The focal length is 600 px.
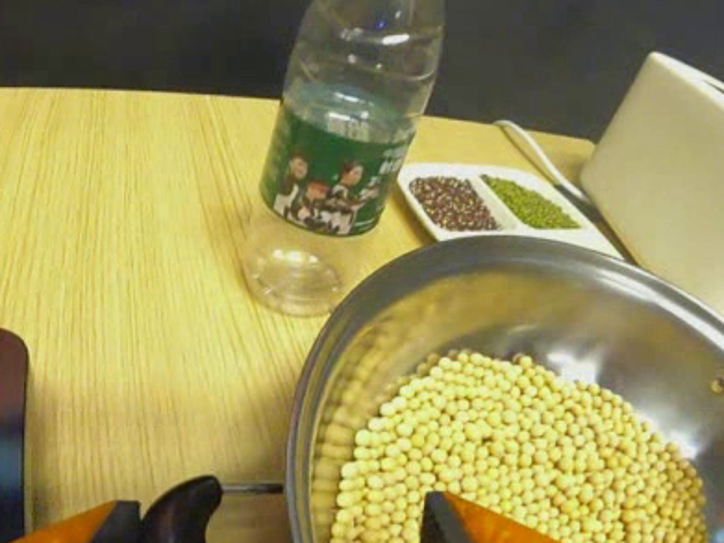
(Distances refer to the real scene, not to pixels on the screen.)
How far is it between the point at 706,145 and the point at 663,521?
28.9cm

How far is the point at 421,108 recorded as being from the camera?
25.0 centimetres

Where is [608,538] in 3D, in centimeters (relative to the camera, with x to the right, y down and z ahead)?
(12.0, 14.0, 23.5)

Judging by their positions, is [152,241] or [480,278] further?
[152,241]

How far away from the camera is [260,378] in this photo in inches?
10.68

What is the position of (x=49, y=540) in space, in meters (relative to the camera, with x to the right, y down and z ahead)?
(-0.070, 0.073, 0.111)

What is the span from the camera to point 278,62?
1.727 feet

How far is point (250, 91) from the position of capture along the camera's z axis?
543mm

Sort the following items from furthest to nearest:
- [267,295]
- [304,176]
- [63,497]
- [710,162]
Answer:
[710,162], [267,295], [304,176], [63,497]

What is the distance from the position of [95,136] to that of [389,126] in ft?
0.834

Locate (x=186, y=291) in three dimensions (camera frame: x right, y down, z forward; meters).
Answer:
(-0.092, 0.013, 0.300)

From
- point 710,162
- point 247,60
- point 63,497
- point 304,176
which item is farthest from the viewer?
point 247,60

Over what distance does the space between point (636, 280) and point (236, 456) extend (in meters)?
0.220

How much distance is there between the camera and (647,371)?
0.297 meters

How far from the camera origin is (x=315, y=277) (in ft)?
0.969

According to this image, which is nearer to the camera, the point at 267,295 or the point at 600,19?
the point at 267,295

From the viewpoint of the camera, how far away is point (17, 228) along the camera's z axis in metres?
0.292

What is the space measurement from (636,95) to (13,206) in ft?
1.556

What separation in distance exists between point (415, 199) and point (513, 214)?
0.266 feet

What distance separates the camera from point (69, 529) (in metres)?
0.118

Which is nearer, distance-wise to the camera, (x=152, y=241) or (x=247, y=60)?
(x=152, y=241)

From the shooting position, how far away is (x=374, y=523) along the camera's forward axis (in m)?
0.209

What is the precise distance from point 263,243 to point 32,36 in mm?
349
